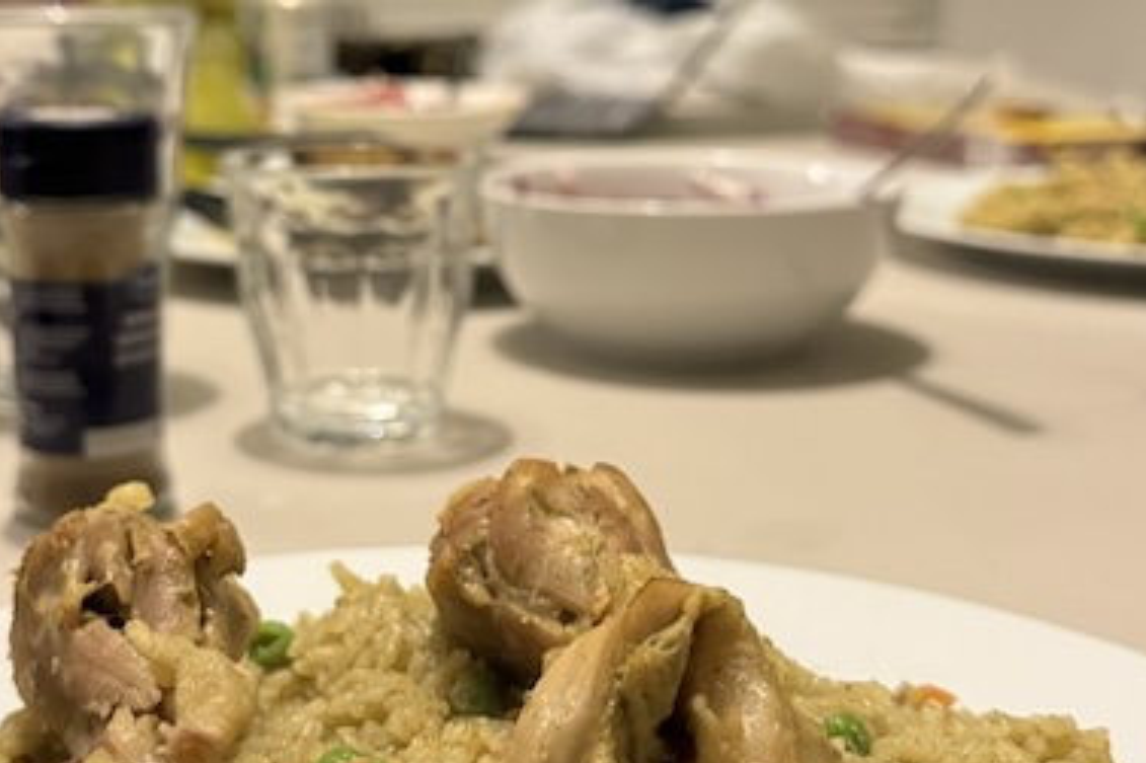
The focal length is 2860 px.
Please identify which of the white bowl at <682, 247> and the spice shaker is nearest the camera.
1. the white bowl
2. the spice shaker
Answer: 2
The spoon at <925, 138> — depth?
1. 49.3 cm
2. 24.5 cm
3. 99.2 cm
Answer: 3
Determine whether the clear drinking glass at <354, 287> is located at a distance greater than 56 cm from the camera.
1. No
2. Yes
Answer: 2
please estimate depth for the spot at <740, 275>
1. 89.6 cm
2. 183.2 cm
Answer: 1
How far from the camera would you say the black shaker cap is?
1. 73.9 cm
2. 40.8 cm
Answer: 1
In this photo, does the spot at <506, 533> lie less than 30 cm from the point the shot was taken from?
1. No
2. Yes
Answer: 1
